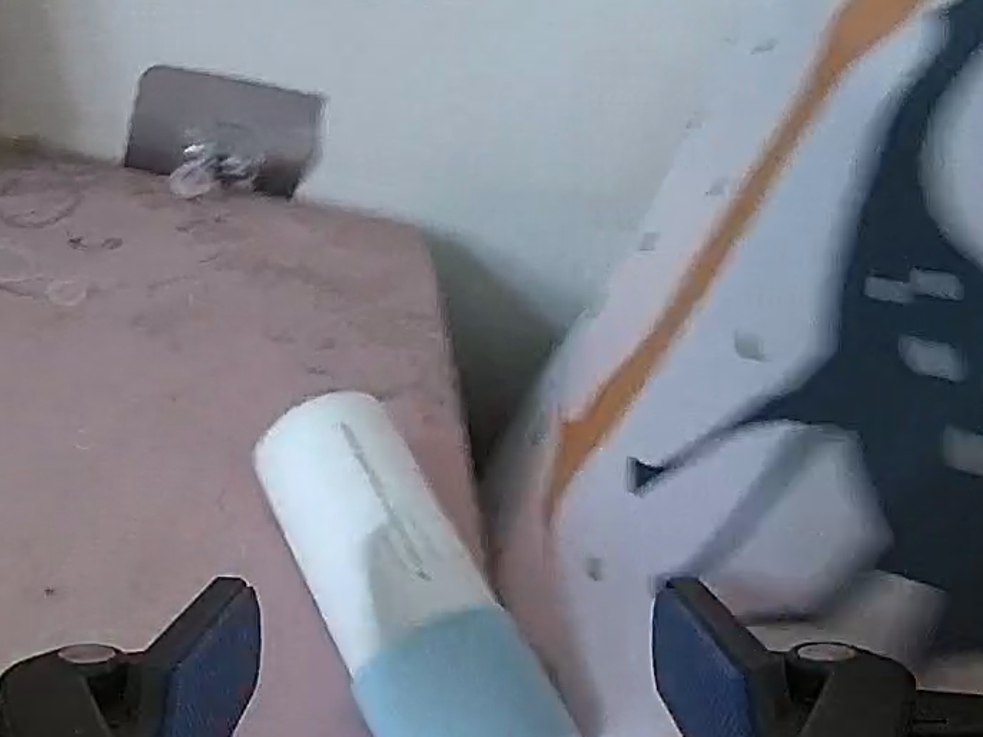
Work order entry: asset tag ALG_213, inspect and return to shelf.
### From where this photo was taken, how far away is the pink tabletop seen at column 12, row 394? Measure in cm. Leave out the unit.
23.1

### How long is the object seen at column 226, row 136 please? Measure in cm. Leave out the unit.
5.9

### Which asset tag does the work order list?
ALG_213

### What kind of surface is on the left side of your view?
A worn, pinkish flat surface

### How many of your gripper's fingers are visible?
Two gripper fingers are visible.

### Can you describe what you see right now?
A white and light blue cylindrical object lies between my gripper fingers on a scuffed pinkish surface, with a grey metal plate behind it and a white patterned item with orange and dark shapes to the right.

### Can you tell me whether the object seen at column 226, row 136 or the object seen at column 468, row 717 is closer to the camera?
object seen at column 468, row 717

